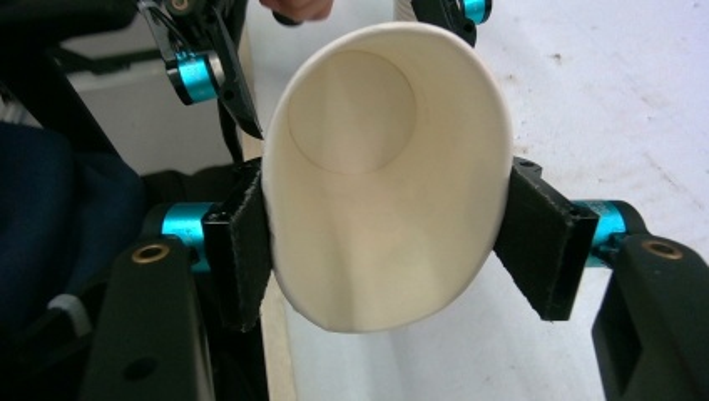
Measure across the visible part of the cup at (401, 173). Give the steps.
Real span: about 6.3 cm
Edges: (265, 194), (512, 157)
Apparent span = sqrt((512 - 265)^2 + (194 - 157)^2) = 250 px
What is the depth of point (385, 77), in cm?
13.0
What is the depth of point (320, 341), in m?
0.199
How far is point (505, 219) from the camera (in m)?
0.097
